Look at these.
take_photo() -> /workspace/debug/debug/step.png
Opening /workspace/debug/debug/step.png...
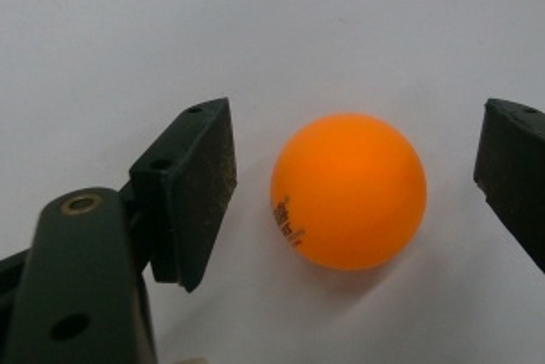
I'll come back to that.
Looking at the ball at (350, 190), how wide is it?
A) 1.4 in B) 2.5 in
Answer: A) 1.4 in
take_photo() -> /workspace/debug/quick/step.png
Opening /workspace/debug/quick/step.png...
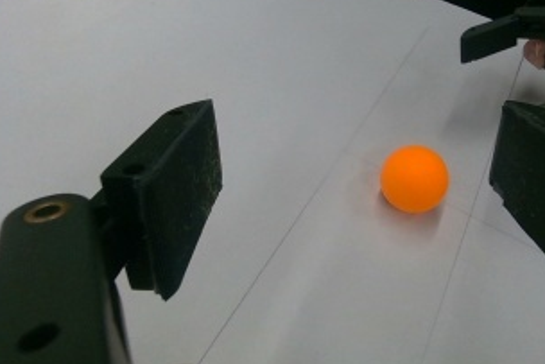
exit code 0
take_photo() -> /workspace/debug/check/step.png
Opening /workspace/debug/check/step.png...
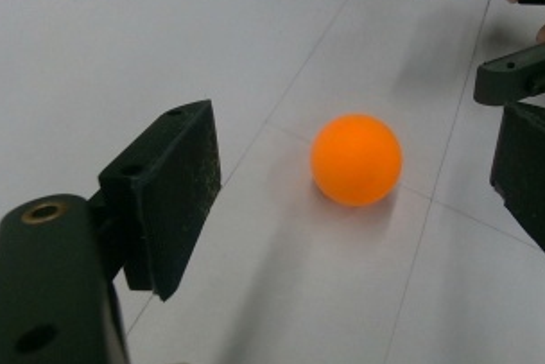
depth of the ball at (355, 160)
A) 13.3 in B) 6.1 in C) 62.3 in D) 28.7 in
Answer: B) 6.1 in
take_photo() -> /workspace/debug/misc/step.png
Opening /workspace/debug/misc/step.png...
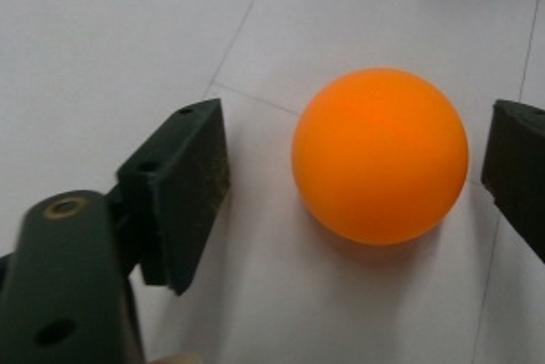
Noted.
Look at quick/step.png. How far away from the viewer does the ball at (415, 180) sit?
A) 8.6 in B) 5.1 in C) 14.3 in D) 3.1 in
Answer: A) 8.6 in
